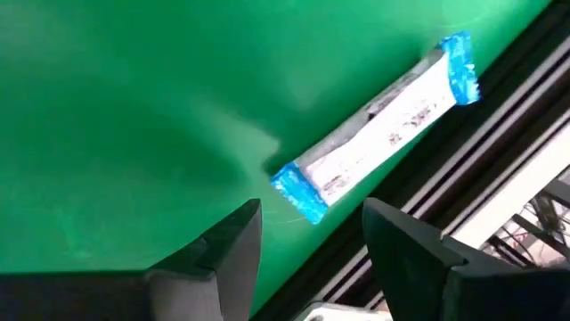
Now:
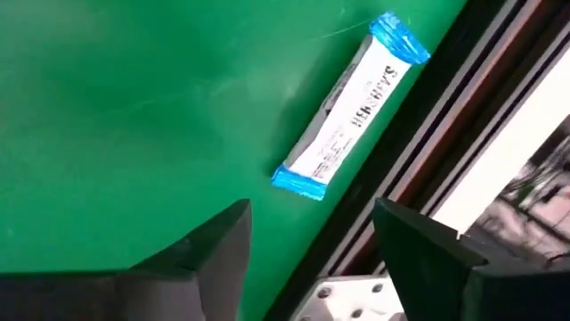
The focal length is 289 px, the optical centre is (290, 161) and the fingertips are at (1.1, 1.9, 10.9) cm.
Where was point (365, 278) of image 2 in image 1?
[358, 310]
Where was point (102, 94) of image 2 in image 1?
out of view
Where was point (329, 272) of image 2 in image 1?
[324, 297]
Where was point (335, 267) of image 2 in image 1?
[331, 293]
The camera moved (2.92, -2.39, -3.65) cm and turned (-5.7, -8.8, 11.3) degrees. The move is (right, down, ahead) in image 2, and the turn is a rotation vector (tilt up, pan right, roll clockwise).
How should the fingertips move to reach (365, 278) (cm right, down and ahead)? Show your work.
Match in image 1: (358, 310)
Lens distortion: small
Corrected for the turn = (358, 310) rotated by (5.7, 8.8, -11.3) degrees = (429, 262)
Parallax in x = 429 − 365 = 64 px
Pixels from centre = 429 − 290 = 139 px
Depth = (focal length × move right − pixels from centre × move ahead) / parallax = (289 × 2.92 − 139 × (-3.65)) / 64 = (843.88 − (-507.35)) / 64 = 1351.23 / 64 = 21.1 cm
Right of the camera = (x − centre x) × depth / focal length = (365 − 290) × 21.1 / 289 = 5.5 cm
Down from the camera = (y − centre y) × depth / focal length = (278 − 161) × 21.1 / 289 = 8.5 cm
Offset = (right, down, depth) − fingertips = (5.5, 8.5, 21.1) − (1.1, 1.9, 10.9) = (4.4, 6.6, 10.2) cm
Would closing now pinch that exact spot? no
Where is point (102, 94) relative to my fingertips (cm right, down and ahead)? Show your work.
Match in image 1: out of view, so can't triangulate
Depth ≈ 10.3 cm
Right of the camera = (x − centre x) × depth / focal length = (102 − 290) × 10.3 / 289 = -6.7 cm
Down from the camera = (y − centre y) × depth / focal length = (94 − 161) × 10.3 / 289 = -2.4 cm
Offset = (right, down, depth) − fingertips = (-6.7, -2.4, 10.3) − (1.1, 1.9, 10.9) = (-7.8, -4.3, -0.6) cm
Would closing now pinch that exact spot? no
